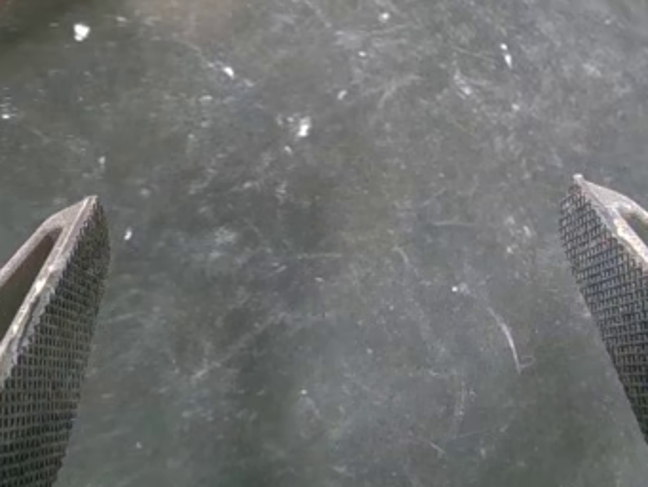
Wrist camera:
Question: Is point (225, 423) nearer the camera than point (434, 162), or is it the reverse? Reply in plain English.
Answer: Of point (225, 423) and point (434, 162), nearest the camera position is point (225, 423).

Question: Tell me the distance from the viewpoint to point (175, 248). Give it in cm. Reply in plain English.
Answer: The estimated depth of point (175, 248) from the camera is 21.2 cm.

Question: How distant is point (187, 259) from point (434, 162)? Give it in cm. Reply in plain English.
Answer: The direct distance between point (434, 162) and point (187, 259) works out to 10.7 cm.

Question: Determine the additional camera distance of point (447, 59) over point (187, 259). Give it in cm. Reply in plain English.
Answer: The additional distance from the camera to point (447, 59), beyond point (187, 259), is 5.5 cm.

